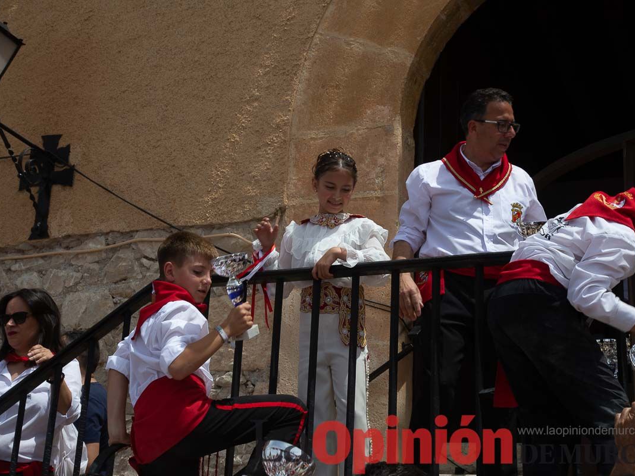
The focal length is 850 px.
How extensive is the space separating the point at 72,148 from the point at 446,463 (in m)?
3.03

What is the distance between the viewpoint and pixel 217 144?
5.07m

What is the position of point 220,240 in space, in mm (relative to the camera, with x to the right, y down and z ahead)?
(-556, 15, 4900)

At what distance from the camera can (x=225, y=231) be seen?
194 inches

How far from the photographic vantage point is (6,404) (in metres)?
3.42

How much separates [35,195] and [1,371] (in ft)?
6.59

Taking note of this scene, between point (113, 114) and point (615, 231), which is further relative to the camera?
point (113, 114)

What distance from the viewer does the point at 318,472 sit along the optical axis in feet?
10.7

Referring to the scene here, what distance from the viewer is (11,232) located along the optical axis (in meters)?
5.54

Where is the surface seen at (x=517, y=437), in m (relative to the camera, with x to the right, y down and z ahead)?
(0.72, 0.72, 3.10)

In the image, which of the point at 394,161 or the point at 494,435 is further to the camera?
the point at 394,161

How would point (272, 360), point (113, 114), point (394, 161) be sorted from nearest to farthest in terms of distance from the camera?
point (272, 360) < point (394, 161) < point (113, 114)

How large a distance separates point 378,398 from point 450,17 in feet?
6.99

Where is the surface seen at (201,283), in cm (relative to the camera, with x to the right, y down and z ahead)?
(-43, 17, 315)

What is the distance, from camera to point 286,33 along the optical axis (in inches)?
198

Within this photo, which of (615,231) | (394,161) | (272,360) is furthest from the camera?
(394,161)

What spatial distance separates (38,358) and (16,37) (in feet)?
9.34

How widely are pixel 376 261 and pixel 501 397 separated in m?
0.68

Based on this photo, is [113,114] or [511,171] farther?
[113,114]

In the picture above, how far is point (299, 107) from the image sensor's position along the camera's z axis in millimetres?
4886

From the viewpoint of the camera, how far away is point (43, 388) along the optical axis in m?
3.68

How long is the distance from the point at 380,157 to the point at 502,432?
6.65 feet

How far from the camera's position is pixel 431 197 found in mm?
3557
